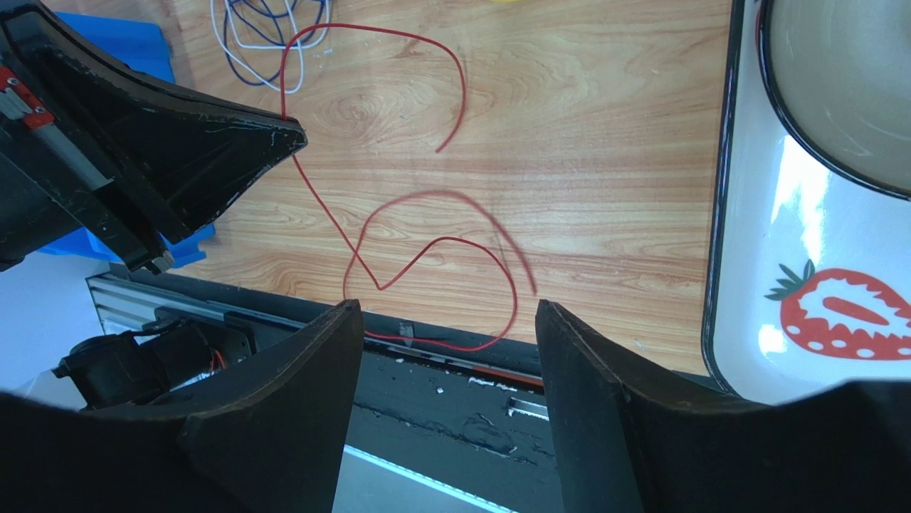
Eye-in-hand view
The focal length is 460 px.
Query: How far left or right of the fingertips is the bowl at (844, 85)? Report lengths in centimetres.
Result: Right by 15.4 cm
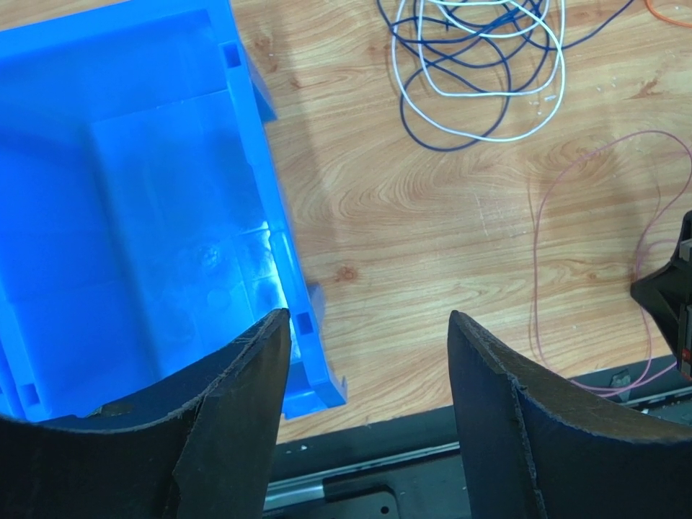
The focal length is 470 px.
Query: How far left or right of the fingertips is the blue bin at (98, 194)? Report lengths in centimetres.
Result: Left by 19.2 cm
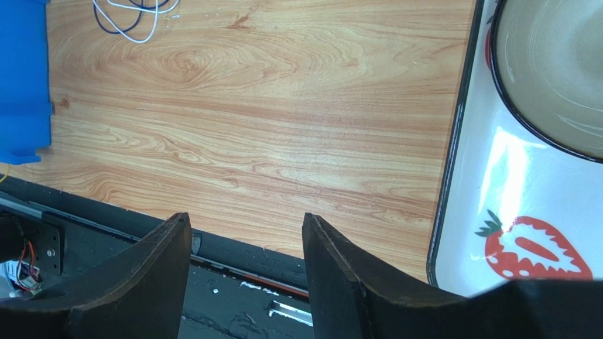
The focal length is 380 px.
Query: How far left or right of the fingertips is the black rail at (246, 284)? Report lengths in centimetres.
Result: Right by 0.1 cm
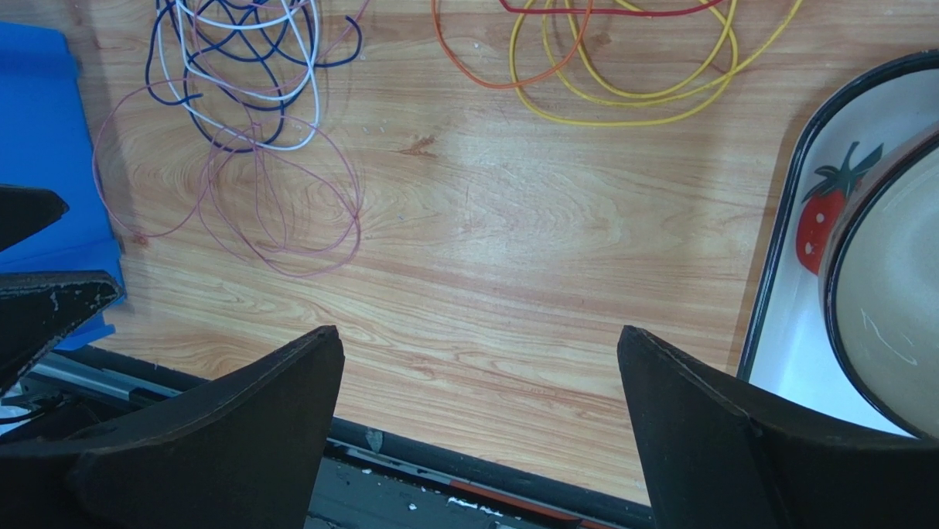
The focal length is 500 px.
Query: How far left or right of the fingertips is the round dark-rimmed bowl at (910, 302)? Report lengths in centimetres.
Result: Right by 18.4 cm
